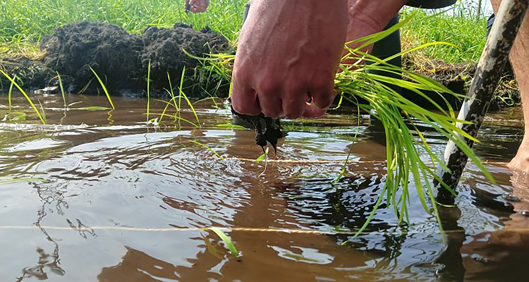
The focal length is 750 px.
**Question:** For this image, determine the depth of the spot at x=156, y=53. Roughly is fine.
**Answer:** Looks like 1.8 meters.

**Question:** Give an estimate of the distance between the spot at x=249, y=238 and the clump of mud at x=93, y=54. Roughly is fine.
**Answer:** It's about 1.1 meters.

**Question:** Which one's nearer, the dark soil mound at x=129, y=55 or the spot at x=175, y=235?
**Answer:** The spot at x=175, y=235 is nearer the lens.

